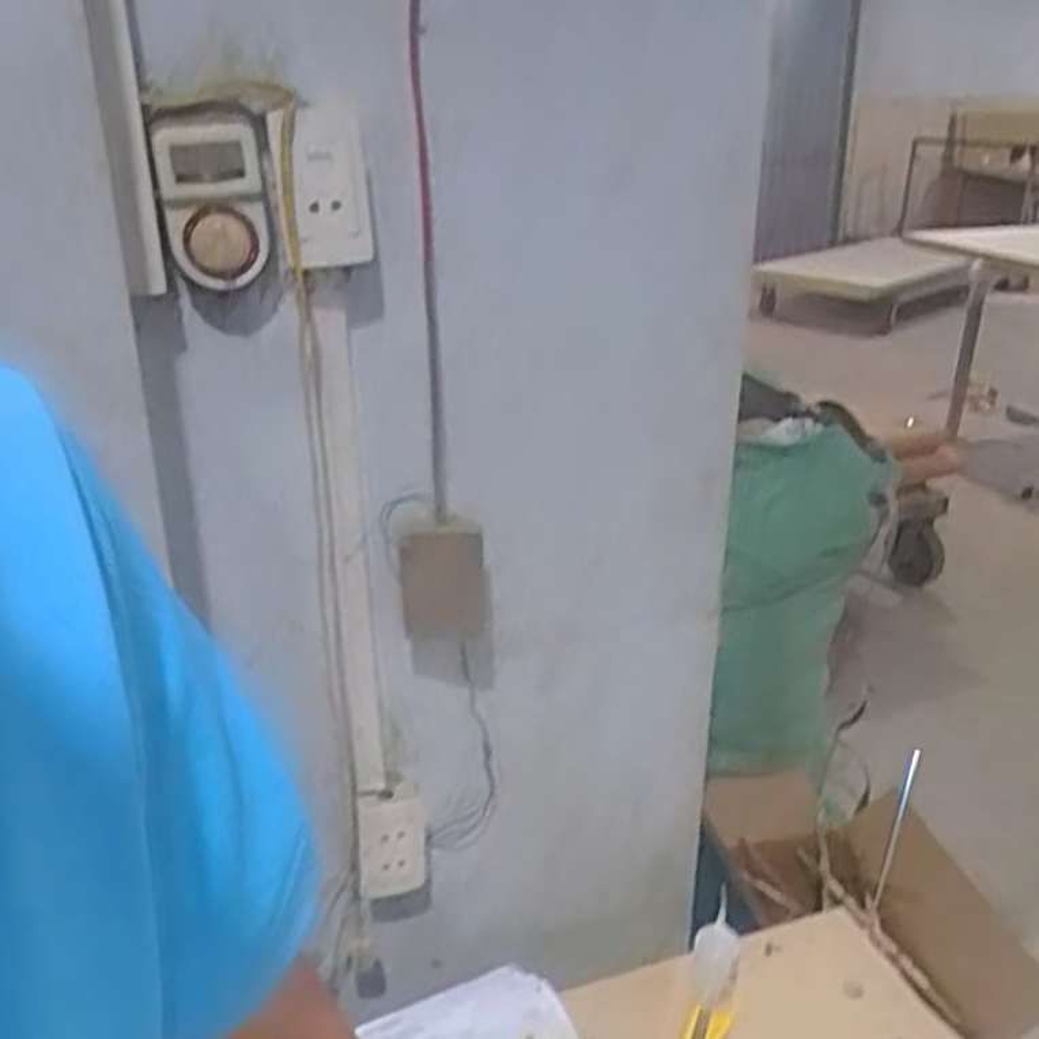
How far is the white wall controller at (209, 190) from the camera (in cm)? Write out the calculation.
Edge pixels: (200, 112), (224, 292)
Physical size ≈ 14.1 cm
Size in pixels = sqrt((224 - 200)^2 + (292 - 112)^2) = 182 px
Focal length ≈ 1010 px
Depth = focal length * physical size / size in pixels = 1010 * 14.1 / 182 = 78.2 cm
